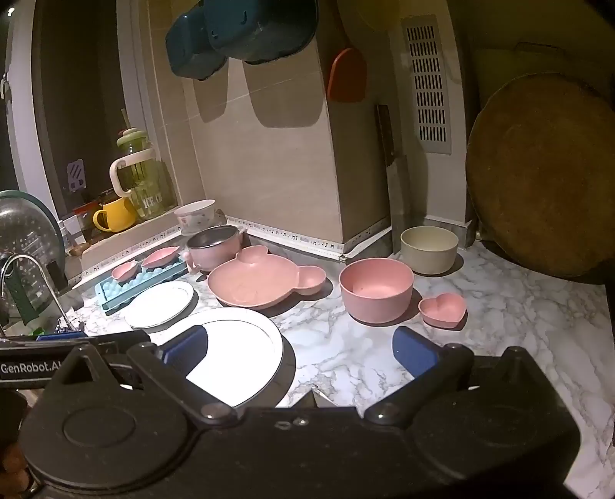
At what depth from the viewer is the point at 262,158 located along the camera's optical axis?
1.745ft

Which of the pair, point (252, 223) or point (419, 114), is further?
point (252, 223)

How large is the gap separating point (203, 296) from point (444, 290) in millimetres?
452

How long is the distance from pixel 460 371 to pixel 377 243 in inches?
18.67

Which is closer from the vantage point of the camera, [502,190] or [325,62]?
[325,62]

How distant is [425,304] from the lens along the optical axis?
1.317ft

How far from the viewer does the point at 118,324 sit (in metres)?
0.49

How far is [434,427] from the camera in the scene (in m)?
0.05

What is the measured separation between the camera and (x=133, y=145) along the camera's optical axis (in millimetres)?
602

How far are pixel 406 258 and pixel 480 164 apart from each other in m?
0.23

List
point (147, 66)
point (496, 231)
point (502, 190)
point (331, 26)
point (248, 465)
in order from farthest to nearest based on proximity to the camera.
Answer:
point (147, 66) > point (496, 231) > point (502, 190) > point (331, 26) > point (248, 465)

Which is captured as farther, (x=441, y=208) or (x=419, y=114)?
(x=441, y=208)

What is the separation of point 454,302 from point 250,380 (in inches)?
12.53

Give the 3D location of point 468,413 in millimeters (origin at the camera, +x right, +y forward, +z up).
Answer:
(37, 50, -34)

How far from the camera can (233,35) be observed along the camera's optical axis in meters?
0.32

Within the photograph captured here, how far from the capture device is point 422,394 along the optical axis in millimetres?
62

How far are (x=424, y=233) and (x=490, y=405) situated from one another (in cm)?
53.7

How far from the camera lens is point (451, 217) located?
55.4cm

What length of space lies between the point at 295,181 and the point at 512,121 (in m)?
0.41

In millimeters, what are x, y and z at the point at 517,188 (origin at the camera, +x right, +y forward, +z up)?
(389, 401, 135)

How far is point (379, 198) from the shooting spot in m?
0.53

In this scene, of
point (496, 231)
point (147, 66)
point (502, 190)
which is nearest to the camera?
point (502, 190)

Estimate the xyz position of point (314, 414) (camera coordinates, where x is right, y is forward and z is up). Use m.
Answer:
(0.002, 0.057, -0.034)
